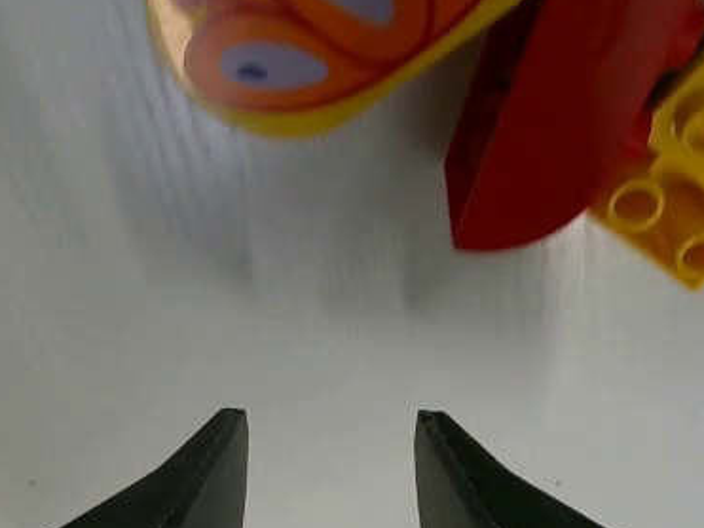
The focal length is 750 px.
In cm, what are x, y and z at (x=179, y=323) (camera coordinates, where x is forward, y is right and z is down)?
(18.0, -4.2, 1.5)

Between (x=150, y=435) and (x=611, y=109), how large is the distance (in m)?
0.149

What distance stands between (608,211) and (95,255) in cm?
11.2

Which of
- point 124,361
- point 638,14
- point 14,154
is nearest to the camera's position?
point 638,14

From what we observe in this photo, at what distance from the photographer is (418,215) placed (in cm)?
15.6

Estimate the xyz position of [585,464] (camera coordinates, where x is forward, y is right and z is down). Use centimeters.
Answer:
(18.6, 5.9, 5.1)

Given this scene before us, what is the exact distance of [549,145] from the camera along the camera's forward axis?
11.2 cm

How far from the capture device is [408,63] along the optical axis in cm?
10.9

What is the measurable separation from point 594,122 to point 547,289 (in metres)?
0.058

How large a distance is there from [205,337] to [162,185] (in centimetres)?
4.1

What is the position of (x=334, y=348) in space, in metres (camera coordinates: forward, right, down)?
(0.177, -0.004, 0.020)

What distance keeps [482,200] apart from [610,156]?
0.020m

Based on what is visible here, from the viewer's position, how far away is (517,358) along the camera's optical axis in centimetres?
17.1

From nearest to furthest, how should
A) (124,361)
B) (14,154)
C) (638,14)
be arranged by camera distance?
(638,14) → (14,154) → (124,361)

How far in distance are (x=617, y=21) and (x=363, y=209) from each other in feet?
0.220

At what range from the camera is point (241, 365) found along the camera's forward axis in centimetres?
18.4

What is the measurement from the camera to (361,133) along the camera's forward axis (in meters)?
0.148

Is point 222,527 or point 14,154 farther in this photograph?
point 14,154

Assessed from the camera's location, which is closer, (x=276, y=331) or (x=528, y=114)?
(x=528, y=114)

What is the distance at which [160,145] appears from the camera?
155 millimetres

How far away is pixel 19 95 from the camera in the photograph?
0.153m

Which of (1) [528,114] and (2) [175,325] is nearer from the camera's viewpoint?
(1) [528,114]

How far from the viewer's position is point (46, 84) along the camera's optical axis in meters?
0.151
